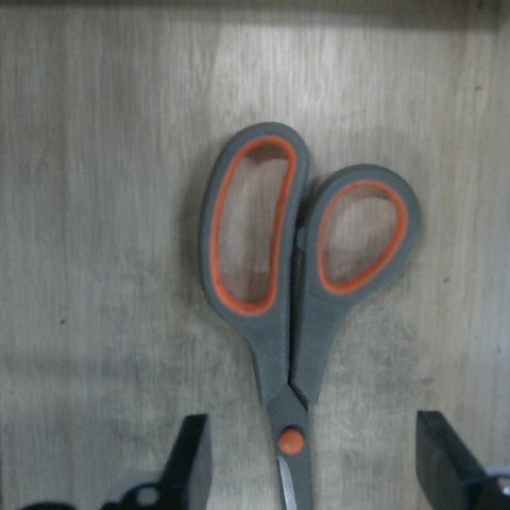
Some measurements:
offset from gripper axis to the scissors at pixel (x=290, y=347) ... 6 millimeters to the left and 20 millimeters up
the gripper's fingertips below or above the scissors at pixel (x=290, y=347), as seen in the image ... below
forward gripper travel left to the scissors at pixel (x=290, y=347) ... 30 millimeters
